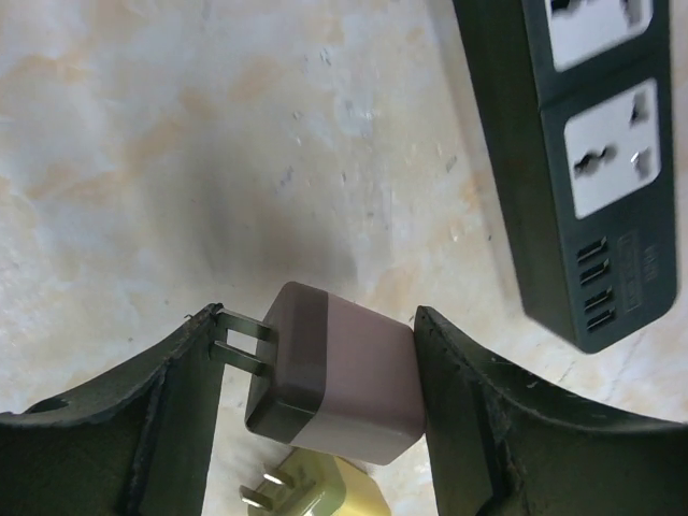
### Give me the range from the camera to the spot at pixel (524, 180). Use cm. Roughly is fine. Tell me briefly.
Estimated at 16 cm.

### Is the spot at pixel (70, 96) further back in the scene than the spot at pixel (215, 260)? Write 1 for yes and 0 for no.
0

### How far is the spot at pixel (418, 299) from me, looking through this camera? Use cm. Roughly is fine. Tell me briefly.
It's about 19 cm away.

